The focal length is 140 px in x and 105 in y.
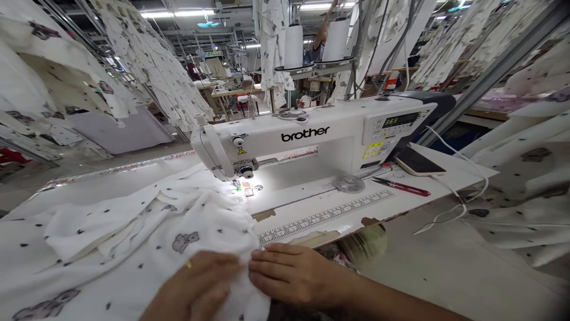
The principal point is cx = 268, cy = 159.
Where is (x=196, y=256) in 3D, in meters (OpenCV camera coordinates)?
(-0.097, 0.174, 0.188)

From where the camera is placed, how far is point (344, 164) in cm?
36.3

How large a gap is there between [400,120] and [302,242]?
0.360 meters

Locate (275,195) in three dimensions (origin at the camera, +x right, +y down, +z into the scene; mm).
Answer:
(19, 116, 337)

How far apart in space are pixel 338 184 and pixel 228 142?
291 millimetres

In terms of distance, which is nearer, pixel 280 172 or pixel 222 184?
pixel 222 184

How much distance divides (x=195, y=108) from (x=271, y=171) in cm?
170.8

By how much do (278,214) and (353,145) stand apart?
25.4 cm

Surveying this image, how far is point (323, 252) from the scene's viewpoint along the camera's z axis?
0.363 meters

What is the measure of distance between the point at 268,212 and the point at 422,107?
412 millimetres

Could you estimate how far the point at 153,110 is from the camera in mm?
2231

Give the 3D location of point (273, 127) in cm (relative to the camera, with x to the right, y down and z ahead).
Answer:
(1.0, -6.9, 22.2)

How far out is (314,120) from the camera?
0.757 ft

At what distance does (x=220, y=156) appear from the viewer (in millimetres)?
182

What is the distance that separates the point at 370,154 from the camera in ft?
1.116

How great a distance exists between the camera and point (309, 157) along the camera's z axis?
0.457 m

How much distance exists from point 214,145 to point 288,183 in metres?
0.255

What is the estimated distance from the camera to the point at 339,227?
0.261 m

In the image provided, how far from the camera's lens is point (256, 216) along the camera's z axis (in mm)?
298

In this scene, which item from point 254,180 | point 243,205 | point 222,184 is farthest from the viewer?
point 254,180

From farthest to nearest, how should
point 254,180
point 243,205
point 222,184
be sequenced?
point 254,180 > point 222,184 > point 243,205

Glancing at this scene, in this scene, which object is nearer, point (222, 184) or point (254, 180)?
point (222, 184)
